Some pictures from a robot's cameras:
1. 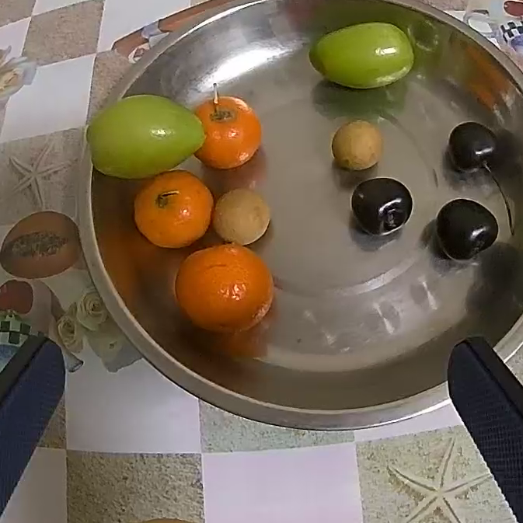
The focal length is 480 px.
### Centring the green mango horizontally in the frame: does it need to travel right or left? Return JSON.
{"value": "right"}

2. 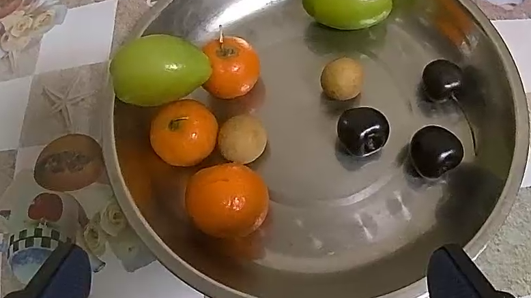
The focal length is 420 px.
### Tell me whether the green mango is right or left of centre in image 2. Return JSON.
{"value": "left"}

